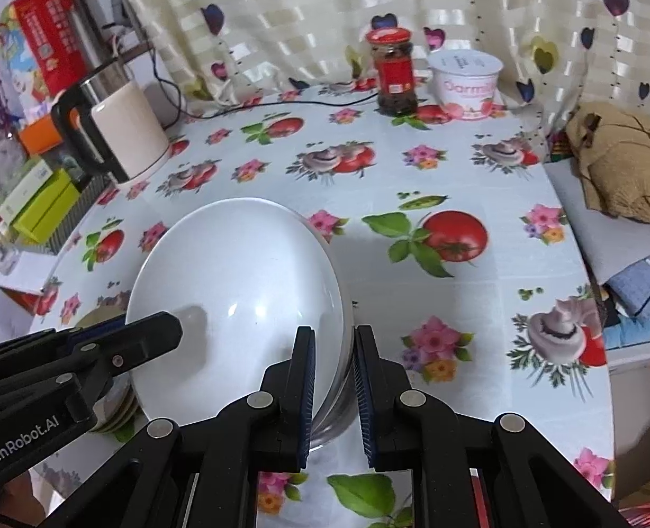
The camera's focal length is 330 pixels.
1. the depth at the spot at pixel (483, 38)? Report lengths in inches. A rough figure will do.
17 inches
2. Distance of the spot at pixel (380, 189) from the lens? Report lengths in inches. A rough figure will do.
14 inches
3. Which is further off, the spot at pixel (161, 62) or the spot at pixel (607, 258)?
the spot at pixel (161, 62)
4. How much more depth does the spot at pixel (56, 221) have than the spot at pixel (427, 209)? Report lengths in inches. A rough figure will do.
7 inches
